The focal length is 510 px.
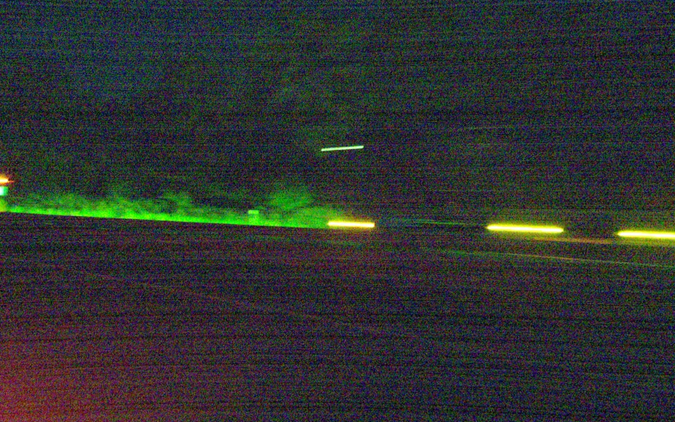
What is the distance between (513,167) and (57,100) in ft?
219

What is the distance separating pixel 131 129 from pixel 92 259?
5550 centimetres

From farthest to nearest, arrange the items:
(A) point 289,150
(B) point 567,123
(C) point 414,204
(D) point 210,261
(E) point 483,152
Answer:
(A) point 289,150 > (C) point 414,204 > (E) point 483,152 > (B) point 567,123 > (D) point 210,261

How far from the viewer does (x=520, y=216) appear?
44.5ft

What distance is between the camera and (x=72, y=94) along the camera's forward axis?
6589cm

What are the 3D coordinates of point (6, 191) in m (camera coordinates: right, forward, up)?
(-19.43, 27.74, 1.05)

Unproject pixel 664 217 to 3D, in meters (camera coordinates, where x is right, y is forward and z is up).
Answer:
(6.90, 11.92, -0.10)

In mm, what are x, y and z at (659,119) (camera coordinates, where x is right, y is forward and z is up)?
(6871, 11921, 1955)

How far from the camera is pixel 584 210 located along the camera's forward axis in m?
12.7

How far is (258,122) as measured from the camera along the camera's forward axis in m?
49.0

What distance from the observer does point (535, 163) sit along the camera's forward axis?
1334cm

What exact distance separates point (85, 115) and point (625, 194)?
2560 inches

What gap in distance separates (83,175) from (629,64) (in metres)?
50.0

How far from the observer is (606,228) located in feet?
41.2

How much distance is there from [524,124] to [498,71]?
706 inches

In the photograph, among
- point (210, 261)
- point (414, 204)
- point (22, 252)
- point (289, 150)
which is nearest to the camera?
point (210, 261)

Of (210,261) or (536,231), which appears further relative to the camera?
(536,231)

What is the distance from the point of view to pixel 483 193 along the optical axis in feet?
46.1

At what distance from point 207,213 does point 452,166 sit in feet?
79.0

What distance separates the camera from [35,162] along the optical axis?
191 ft

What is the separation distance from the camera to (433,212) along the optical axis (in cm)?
1492

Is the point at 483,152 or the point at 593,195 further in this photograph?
the point at 483,152
